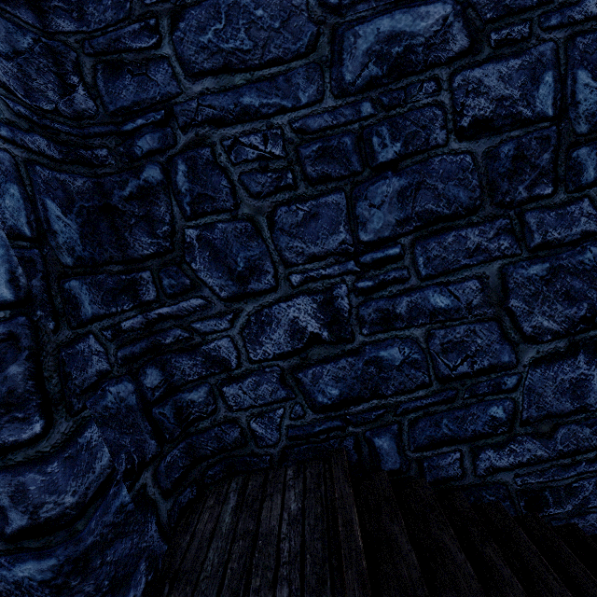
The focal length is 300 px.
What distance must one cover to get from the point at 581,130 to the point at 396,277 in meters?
1.97

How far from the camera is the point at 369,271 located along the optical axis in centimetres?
281

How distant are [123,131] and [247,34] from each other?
1.37m

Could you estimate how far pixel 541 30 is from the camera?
2.46 metres

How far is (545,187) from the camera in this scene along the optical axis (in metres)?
2.64

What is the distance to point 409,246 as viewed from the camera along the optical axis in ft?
9.07

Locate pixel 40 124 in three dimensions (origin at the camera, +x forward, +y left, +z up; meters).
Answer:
(2.33, 2.01, 1.36)

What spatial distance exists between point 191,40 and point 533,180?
3.21 metres

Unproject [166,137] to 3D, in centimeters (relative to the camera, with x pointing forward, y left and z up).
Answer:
(269, 119, 145)

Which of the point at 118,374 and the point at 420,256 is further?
the point at 420,256

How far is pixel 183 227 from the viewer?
281 cm

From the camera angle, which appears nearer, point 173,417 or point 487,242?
point 487,242

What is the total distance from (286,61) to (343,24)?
0.55m

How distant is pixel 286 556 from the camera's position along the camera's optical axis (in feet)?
6.81

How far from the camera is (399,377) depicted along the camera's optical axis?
117 inches

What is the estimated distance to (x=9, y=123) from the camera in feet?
6.76

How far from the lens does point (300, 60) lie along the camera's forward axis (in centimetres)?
256

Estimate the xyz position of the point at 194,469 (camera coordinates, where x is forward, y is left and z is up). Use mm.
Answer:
(3027, 1055, -1736)

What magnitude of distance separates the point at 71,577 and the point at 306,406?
1988 mm

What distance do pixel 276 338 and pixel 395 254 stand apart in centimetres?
139
